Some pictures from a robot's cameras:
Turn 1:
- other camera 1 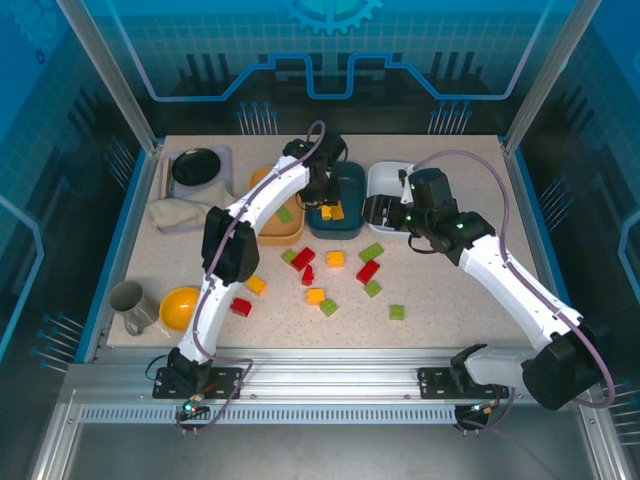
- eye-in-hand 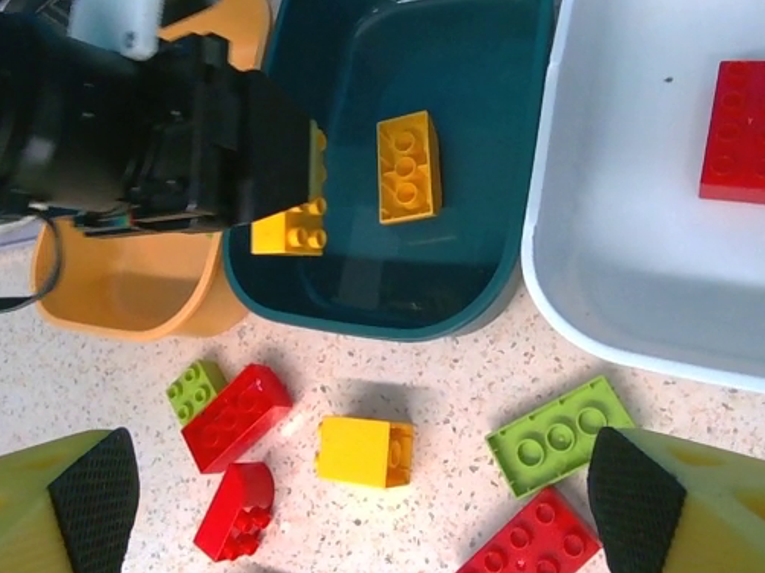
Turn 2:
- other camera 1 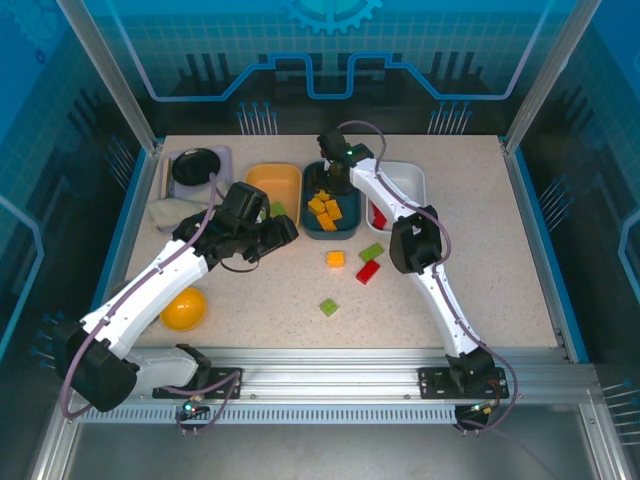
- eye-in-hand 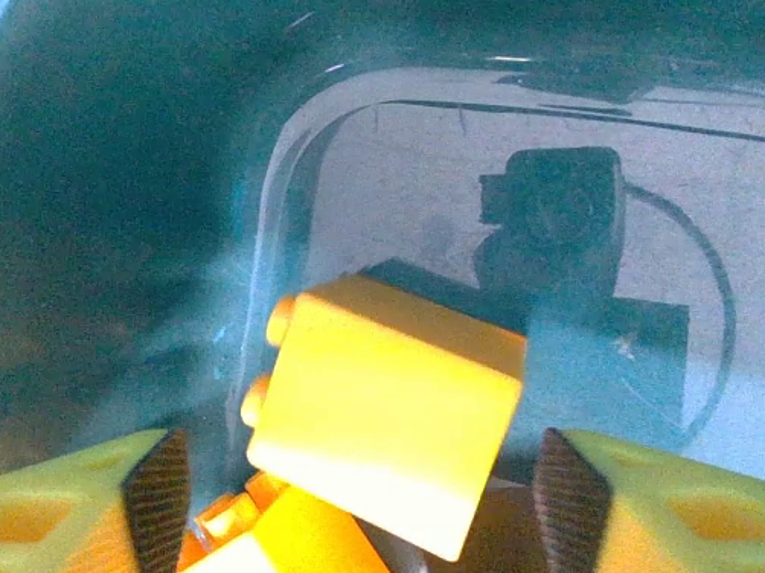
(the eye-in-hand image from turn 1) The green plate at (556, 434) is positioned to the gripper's right.
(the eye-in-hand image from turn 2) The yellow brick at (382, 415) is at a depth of 9 centimeters.
